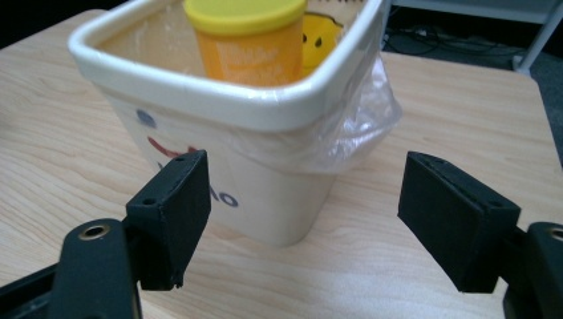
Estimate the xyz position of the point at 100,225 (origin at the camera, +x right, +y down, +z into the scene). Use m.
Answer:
(-0.042, 0.015, 0.066)

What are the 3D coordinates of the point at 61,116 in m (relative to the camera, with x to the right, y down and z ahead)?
(-0.274, -0.054, 0.358)

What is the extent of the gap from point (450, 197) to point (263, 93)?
77 mm

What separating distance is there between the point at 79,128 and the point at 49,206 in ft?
0.374

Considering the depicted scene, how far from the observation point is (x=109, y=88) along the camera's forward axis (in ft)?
0.516

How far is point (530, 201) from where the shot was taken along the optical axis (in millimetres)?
244

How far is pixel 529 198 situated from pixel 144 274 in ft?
0.994

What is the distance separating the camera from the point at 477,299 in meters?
0.195

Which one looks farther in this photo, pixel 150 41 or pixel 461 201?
pixel 150 41

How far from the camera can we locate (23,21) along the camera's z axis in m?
0.751

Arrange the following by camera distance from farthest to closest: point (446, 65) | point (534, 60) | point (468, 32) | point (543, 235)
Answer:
point (468, 32), point (534, 60), point (446, 65), point (543, 235)

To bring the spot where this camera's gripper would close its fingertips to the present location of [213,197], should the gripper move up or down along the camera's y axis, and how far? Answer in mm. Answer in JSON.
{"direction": "down", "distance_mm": 21}

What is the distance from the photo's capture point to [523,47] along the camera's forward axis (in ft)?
5.349

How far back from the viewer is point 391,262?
0.706 ft

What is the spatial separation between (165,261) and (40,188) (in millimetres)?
295

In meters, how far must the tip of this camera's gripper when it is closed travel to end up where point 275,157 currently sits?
0.035

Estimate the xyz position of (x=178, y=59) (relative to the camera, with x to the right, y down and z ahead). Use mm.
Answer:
(-85, -83, 238)

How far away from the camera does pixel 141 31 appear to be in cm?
20.2

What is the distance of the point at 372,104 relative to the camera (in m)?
0.201

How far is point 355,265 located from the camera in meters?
0.215

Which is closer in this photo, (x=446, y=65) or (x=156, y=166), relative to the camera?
(x=156, y=166)

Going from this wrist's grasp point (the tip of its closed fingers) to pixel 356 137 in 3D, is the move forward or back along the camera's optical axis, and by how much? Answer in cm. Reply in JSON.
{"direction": "forward", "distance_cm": 5.0}

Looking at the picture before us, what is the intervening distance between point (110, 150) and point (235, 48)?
0.230 m

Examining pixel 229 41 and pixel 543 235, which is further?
pixel 229 41

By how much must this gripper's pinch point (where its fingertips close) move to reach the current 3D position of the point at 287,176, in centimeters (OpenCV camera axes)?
(-0.5, 0.3, 4.6)

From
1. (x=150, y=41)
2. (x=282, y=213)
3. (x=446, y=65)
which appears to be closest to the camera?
(x=282, y=213)

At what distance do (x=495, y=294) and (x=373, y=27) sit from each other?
0.196 meters
